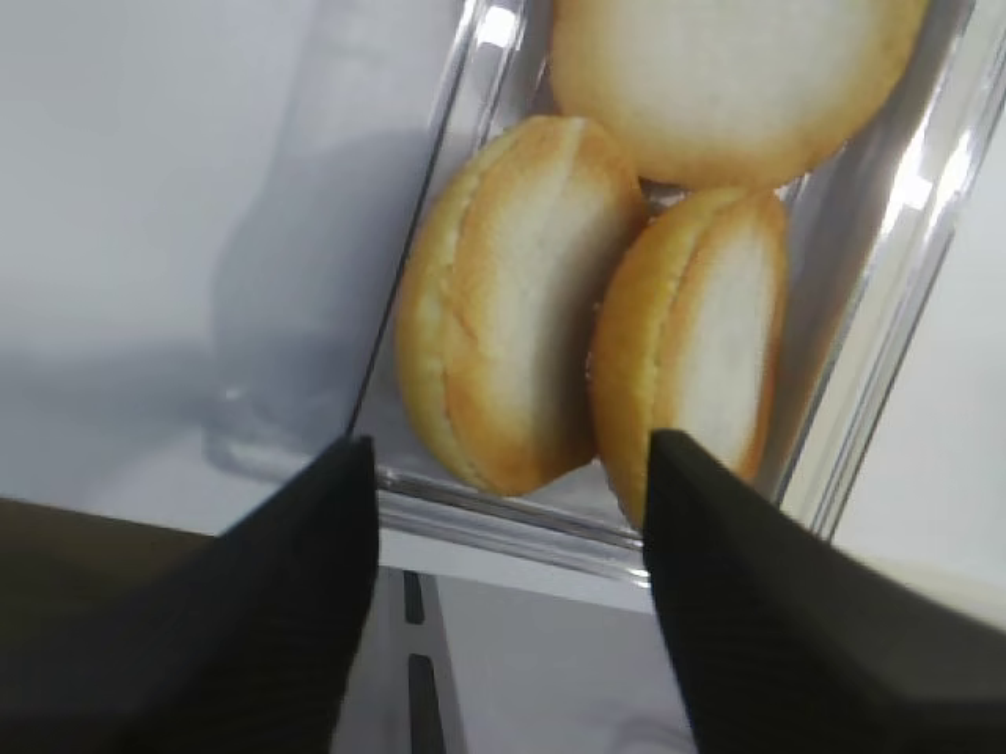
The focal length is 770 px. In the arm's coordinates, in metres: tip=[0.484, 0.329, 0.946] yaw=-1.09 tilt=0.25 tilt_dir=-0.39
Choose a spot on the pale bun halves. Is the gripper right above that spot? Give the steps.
Pale bun halves: pixel (519, 321)
Where the gripper would land: (466, 429)
Offset right in the image: about 0.014 m
Offset up in the image: about 0.021 m
Image right, in the arm's axes = (cos(yaw), sin(yaw)) = (cos(-1.09), sin(-1.09)) = (0.462, -0.887)
Image up, in the arm's axes = (-sin(yaw), cos(yaw)) = (0.887, 0.462)
Move = offset right * image right + offset up * image up = 0.014 * (0.462, -0.887) + 0.021 * (0.887, 0.462) = (0.025, -0.003) m
New position = tip + move = (0.484, 0.329) + (0.025, -0.003) = (0.509, 0.326) m
Length of the move = sqrt(0.025^2 + (-0.003)^2) = 0.025 m
Lined up (within 0.02 m)? 0.025 >= 0.02, so no
